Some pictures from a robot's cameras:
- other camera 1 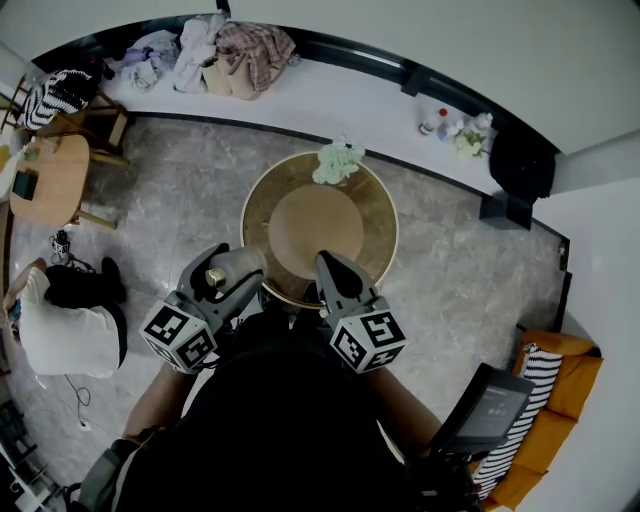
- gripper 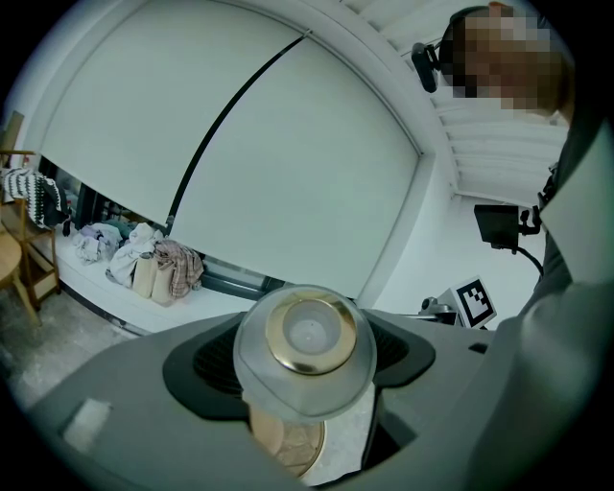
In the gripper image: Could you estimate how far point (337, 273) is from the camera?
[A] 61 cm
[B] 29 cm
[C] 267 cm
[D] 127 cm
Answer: D
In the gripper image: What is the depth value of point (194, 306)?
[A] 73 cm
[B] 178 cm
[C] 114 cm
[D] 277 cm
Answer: A
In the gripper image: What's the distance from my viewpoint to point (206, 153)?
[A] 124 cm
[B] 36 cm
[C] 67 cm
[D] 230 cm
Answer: C
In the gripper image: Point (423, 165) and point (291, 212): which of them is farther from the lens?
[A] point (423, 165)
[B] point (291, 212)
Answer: A
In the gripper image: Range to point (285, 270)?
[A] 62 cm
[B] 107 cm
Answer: B
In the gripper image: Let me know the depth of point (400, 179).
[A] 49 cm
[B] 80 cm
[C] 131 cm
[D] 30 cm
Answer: C
